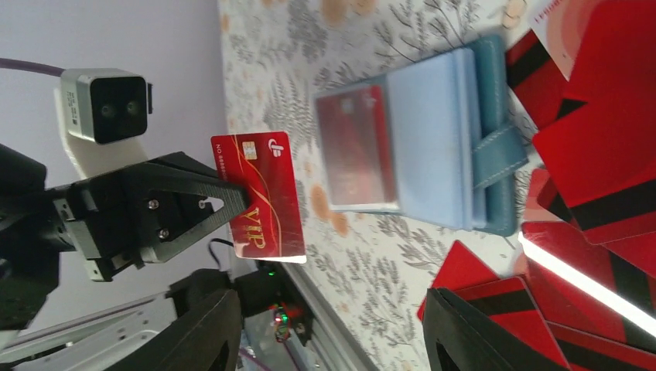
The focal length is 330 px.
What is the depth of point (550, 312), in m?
0.163
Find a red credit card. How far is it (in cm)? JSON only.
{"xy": [251, 154], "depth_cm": 20.0}
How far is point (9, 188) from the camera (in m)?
0.224
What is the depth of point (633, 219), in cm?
12.8
